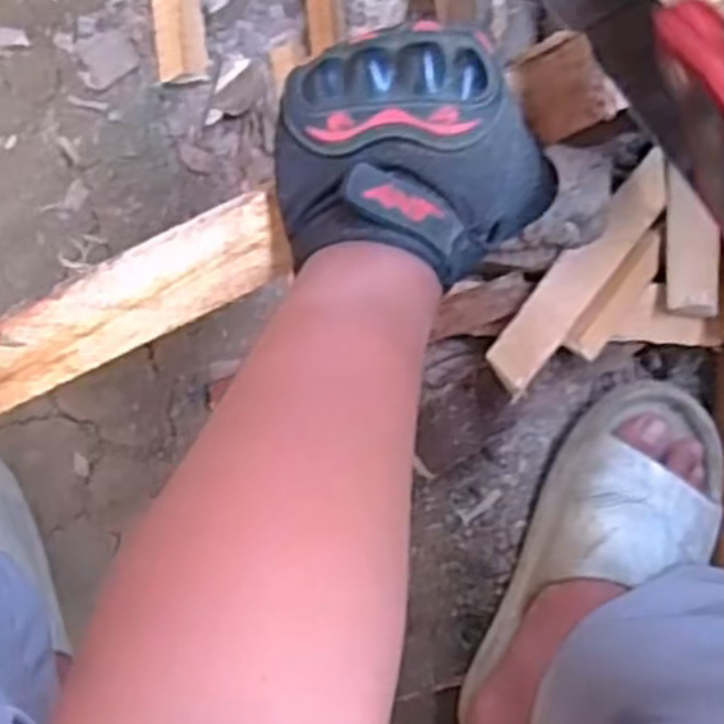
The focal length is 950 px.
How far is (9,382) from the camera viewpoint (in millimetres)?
442

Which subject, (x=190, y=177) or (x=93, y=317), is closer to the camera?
(x=93, y=317)

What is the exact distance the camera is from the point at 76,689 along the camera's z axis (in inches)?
9.02

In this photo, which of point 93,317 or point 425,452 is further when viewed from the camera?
point 425,452

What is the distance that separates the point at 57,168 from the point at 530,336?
34.0cm

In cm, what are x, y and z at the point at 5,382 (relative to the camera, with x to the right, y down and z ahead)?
(-17.0, 1.0, 44.2)

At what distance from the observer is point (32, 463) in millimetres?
643

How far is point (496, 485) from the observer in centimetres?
70.9

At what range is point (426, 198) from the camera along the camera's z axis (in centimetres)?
40.2

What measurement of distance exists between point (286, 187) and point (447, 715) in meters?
0.45

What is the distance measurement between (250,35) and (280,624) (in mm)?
535

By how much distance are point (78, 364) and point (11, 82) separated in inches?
11.83

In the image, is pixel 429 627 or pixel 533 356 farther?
pixel 429 627

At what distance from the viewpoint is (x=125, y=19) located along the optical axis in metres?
0.67

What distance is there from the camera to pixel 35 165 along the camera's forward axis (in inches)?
25.68

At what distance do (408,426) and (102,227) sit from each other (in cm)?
39.5

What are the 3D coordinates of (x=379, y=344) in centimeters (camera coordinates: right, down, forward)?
(0.6, -0.6, 33.8)

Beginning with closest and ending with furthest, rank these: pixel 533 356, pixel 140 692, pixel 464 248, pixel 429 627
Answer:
pixel 140 692 < pixel 464 248 < pixel 533 356 < pixel 429 627

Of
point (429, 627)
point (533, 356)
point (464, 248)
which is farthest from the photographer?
point (429, 627)

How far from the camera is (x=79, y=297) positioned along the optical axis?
0.44 meters

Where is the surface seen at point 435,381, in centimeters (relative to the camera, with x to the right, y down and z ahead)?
(5.2, 1.4, 69.7)

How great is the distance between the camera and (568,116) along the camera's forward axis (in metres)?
0.45

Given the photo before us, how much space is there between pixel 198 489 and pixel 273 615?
0.05 m
